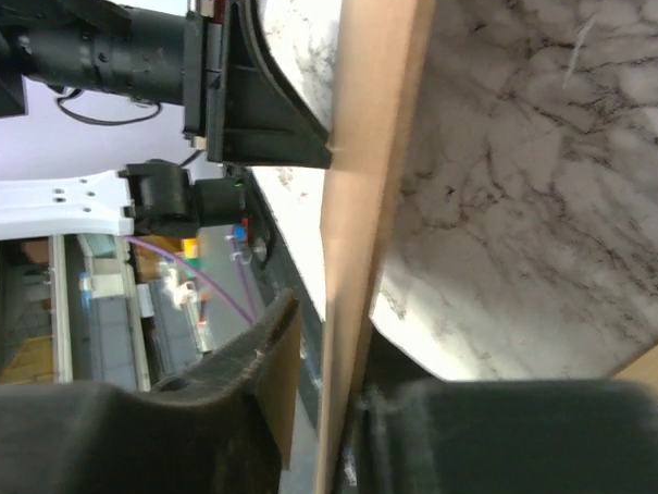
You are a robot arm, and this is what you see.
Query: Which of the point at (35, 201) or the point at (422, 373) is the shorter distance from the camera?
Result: The point at (422, 373)
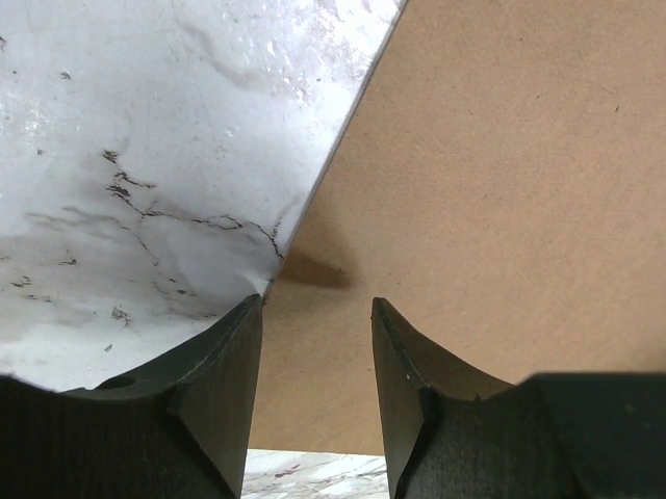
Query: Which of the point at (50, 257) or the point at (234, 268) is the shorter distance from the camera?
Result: The point at (50, 257)
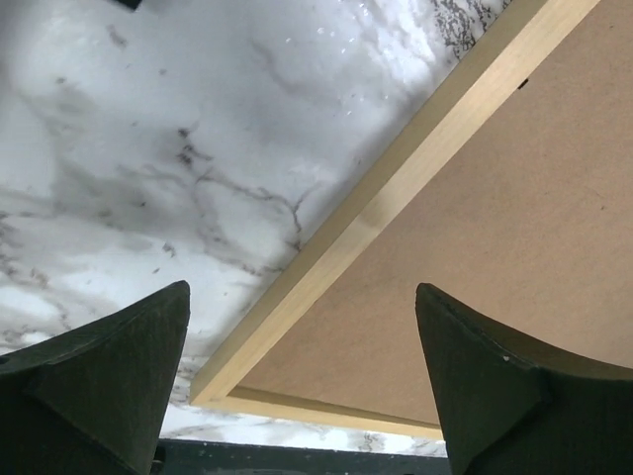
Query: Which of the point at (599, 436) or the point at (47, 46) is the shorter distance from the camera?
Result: The point at (599, 436)
